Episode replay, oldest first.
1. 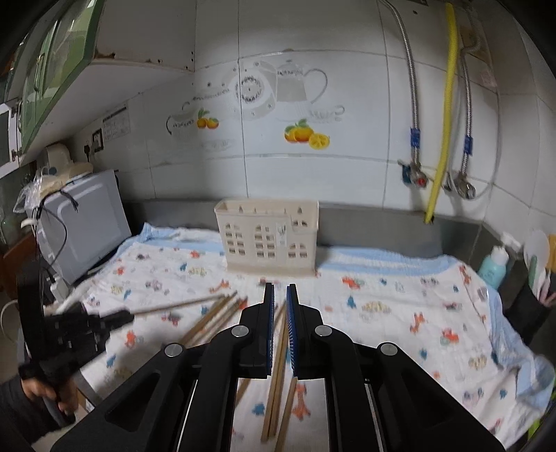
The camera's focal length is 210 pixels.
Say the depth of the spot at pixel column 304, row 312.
3.7 in
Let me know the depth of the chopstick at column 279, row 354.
10.9 in
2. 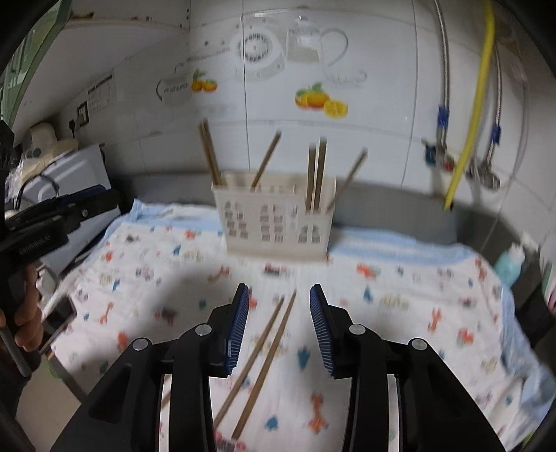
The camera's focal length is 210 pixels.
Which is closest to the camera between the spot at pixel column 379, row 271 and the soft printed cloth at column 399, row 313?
the soft printed cloth at column 399, row 313
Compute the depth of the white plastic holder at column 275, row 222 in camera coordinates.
13.4 in
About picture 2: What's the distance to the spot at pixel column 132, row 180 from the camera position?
20.4 in
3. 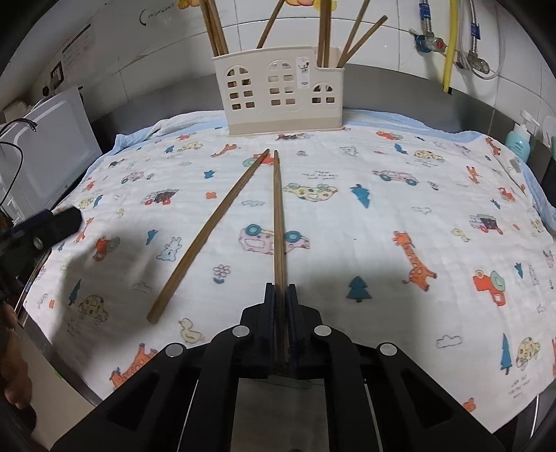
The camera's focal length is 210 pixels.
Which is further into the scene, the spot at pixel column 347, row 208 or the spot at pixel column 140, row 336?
the spot at pixel column 347, row 208
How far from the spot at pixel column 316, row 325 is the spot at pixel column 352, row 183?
6.4 in
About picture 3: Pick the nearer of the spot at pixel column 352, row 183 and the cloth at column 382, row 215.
the cloth at column 382, row 215
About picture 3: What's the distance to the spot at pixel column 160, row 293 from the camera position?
5.5 in
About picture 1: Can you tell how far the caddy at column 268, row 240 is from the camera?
15.8 in
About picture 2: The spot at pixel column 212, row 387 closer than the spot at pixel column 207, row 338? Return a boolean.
false
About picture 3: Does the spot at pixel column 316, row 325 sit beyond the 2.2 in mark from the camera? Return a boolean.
true
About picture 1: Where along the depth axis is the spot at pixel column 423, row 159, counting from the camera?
14.8 in
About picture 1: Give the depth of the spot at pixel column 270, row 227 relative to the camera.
15.1 in
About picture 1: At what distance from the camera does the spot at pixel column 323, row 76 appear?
13.9 in
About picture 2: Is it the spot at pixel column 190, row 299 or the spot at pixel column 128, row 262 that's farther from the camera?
the spot at pixel column 128, row 262
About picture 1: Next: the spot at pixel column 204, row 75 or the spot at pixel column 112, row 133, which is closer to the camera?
the spot at pixel column 204, row 75
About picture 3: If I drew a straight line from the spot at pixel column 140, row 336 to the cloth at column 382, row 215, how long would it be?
8.5 in
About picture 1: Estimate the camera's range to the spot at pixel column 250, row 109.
16.7 in
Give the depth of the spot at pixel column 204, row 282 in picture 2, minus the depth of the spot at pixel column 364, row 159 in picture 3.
4.6 in
